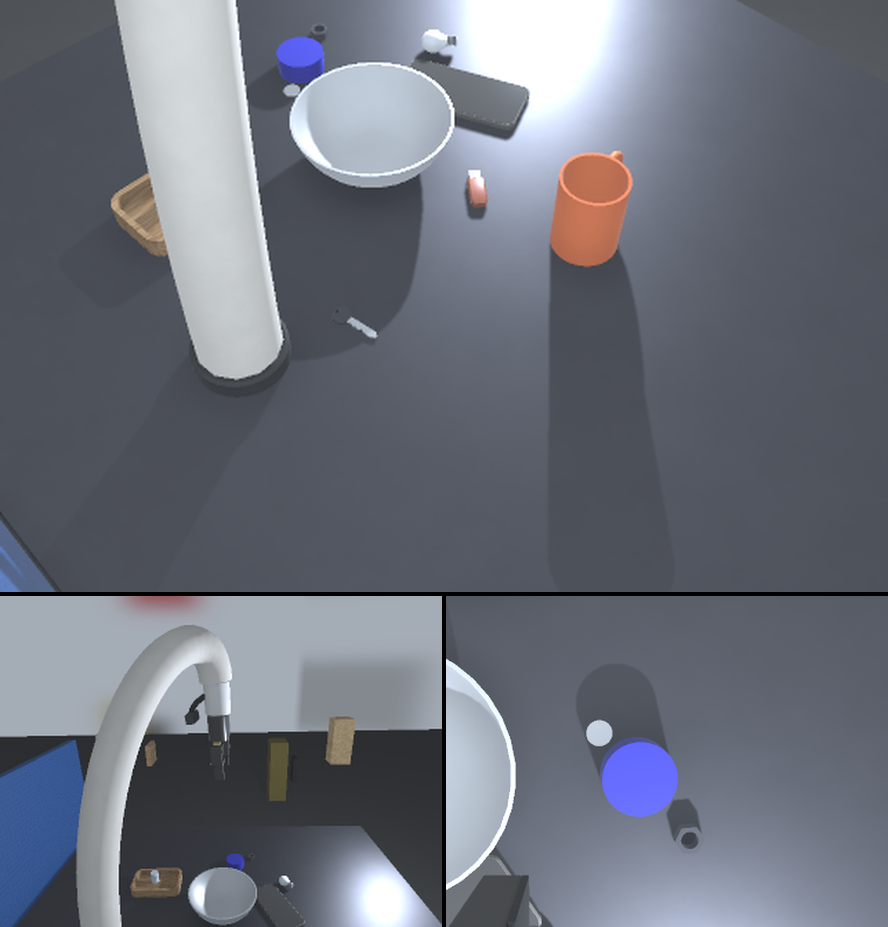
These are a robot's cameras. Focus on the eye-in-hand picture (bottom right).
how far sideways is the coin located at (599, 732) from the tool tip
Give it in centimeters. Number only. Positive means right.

-2.3

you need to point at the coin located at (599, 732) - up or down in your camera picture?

up

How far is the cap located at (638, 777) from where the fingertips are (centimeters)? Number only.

29.1

